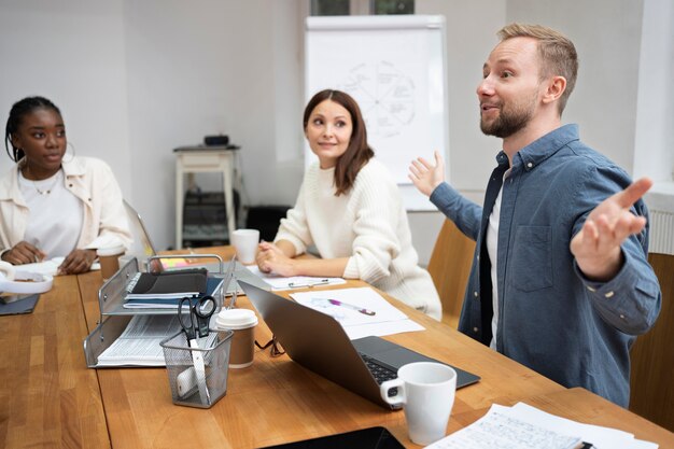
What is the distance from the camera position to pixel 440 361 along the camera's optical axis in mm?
1267

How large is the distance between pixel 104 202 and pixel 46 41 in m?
2.20

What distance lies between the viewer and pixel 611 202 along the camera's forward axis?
3.27ft

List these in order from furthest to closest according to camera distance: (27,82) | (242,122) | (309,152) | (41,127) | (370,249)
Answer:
(242,122), (27,82), (309,152), (41,127), (370,249)

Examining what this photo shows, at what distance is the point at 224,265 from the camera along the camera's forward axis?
2.04 metres

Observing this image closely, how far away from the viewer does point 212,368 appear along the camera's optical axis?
1.08 metres

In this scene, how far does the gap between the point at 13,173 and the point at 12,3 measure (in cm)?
211

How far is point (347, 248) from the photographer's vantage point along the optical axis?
2.34m

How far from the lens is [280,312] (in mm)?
1152

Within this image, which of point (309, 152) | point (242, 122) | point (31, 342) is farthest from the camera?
point (242, 122)

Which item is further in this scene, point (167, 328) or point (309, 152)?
point (309, 152)

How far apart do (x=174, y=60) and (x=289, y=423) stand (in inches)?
180

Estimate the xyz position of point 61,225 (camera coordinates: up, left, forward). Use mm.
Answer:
(-4, 1077, 2551)

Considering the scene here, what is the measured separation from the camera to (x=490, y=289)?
1661mm

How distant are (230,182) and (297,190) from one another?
1.94 feet

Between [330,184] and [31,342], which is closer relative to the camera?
[31,342]

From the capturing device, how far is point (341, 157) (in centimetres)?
230

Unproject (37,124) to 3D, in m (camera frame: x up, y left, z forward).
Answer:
(0.38, 1.13, 2.46)

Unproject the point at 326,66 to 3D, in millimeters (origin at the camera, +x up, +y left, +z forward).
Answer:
(781, 50, 3217)

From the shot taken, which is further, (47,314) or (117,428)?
(47,314)

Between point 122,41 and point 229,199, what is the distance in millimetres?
1367

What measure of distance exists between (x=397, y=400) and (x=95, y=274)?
147 cm

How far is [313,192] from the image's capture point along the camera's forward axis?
2.43 meters
